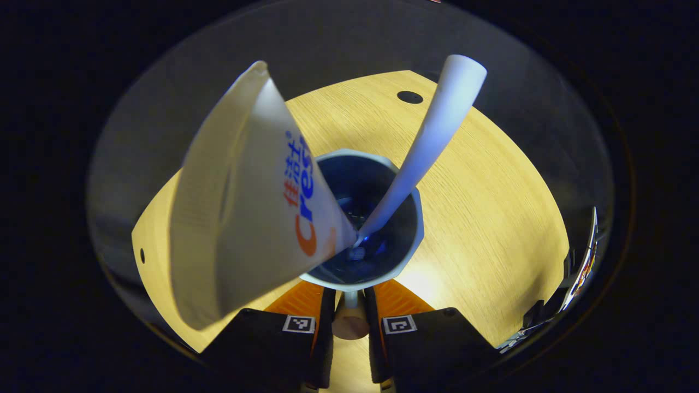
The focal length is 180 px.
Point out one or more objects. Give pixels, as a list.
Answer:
- pale cup (361, 218)
- white toothpaste tube (246, 207)
- wooden table (491, 218)
- white toothbrush (434, 136)

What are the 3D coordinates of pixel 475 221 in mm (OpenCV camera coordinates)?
(203, 38, 224)

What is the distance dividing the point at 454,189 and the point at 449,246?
10.2 centimetres

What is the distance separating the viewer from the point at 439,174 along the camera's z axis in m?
0.250

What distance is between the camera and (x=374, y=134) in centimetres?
28.9

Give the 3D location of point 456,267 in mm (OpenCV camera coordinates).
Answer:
(160, 113, 206)

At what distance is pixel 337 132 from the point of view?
29.4 centimetres

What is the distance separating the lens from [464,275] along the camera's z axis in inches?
7.87

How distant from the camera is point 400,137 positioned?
28.4 centimetres

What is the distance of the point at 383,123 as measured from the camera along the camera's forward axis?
0.293 meters

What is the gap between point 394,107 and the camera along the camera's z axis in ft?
0.983

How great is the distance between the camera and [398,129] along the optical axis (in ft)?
0.947
